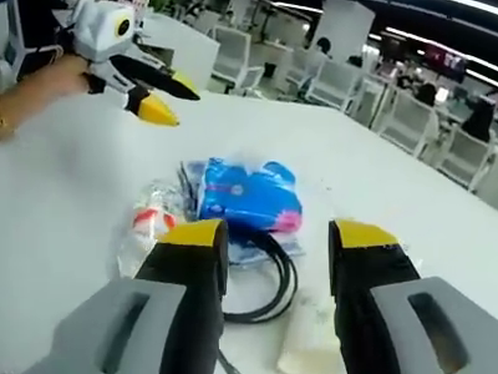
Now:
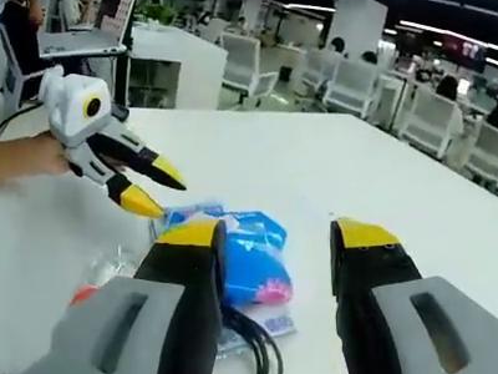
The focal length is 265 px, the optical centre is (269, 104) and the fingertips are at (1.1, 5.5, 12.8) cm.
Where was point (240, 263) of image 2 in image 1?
[262, 194]
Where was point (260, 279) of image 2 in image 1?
[276, 208]
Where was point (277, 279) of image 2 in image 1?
[290, 211]
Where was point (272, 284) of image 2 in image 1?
[286, 215]
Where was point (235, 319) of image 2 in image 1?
[260, 237]
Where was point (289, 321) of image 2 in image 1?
[299, 246]
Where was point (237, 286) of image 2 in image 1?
[256, 213]
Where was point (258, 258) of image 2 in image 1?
[275, 190]
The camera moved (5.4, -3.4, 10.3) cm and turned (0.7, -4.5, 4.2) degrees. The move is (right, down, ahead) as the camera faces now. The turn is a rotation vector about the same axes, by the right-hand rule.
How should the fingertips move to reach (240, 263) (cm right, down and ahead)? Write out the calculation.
Match in image 1: (262, 194)
Lens distortion: too large to triangulate
Estimated depth ≈ 21.3 cm
Right of the camera ≈ -2.7 cm
Down from the camera ≈ 14.8 cm
Offset = (right, down, depth) - fingertips = (-2.7, 14.8, 21.3) - (1.1, 5.5, 12.8) = (-3.8, 9.3, 8.5) cm
Between the fingers? no
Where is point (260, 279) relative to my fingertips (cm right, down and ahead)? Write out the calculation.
Match in image 1: (276, 208)
Lens distortion: too large to triangulate
Estimated depth ≈ 20.7 cm
Right of the camera ≈ -0.8 cm
Down from the camera ≈ 16.3 cm
Offset = (right, down, depth) - fingertips = (-0.8, 16.3, 20.7) - (1.1, 5.5, 12.8) = (-1.9, 10.8, 7.9) cm
Between the fingers? no
